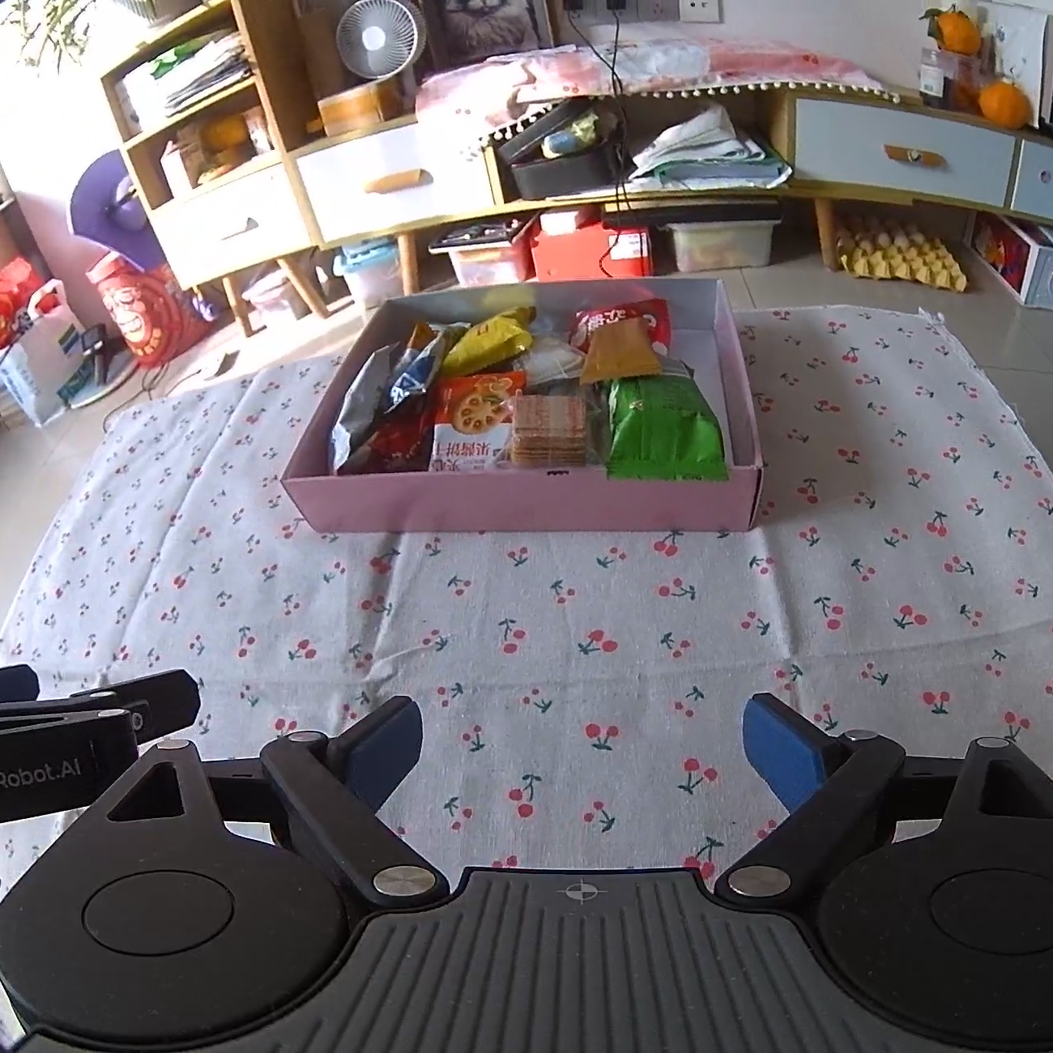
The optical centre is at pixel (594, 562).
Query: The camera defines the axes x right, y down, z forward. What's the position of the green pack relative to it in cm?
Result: (3.7, -6.2, 27.0)
